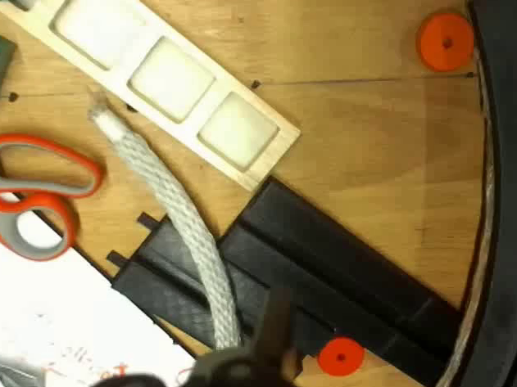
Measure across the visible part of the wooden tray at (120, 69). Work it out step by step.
Actual size ≈ 5.4 cm
Opposite edges: (92, 76), (144, 5)
Apparent size = √((144 - 92)² + (76 - 5)²) = 88 px
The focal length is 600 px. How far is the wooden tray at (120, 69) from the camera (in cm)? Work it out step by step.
Depth = focal length · actual size / apparent size = 600 · 5.4 / 88 = 36.8 cm
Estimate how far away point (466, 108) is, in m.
0.420
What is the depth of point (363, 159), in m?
0.422
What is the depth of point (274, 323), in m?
0.136
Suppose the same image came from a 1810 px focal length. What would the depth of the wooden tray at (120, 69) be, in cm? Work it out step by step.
Depth = focal length · actual size / apparent size = 1810 · 5.4 / 88 = 111.1 cm
